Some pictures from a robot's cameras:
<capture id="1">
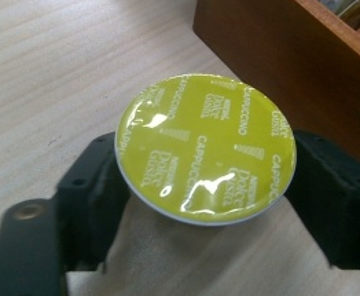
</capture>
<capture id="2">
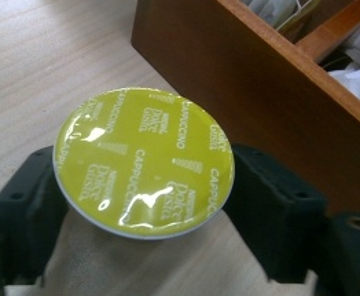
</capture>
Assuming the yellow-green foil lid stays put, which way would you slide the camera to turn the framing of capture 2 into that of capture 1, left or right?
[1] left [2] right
[1] left
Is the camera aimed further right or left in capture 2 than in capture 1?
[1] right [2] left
[1] right
